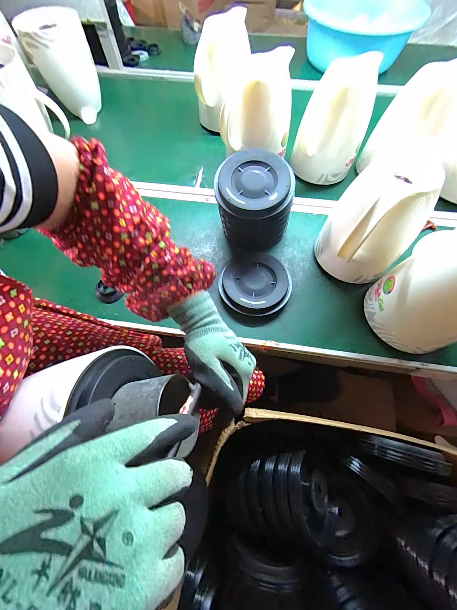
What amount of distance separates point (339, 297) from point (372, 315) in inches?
3.00

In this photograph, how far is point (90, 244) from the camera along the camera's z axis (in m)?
0.273

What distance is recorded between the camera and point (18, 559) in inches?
4.06

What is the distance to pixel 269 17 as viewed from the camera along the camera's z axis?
0.986m

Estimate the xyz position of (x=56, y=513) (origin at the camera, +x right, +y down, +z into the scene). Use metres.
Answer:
(-0.079, 0.096, 0.113)

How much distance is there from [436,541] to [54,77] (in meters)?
1.250

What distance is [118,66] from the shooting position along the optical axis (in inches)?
30.42

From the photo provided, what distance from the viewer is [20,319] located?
22.2 centimetres

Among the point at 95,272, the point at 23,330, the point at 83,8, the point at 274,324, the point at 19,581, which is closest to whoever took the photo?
the point at 19,581

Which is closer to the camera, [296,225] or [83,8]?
[296,225]

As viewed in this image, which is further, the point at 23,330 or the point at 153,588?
the point at 23,330

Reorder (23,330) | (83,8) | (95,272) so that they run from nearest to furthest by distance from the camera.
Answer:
1. (23,330)
2. (95,272)
3. (83,8)

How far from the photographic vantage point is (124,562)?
4.35 inches

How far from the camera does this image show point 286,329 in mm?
471

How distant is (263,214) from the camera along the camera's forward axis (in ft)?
1.424

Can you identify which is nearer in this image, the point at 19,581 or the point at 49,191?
the point at 19,581

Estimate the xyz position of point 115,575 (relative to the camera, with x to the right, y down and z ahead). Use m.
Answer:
(-0.049, 0.118, 0.107)

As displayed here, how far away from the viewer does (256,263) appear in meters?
0.508

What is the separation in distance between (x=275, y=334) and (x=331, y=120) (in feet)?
1.408

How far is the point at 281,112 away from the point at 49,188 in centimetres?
57.2

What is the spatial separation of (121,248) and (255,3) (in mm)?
1251

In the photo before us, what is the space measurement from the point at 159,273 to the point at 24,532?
0.731ft

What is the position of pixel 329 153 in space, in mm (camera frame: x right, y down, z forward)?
(244, -366, 593)
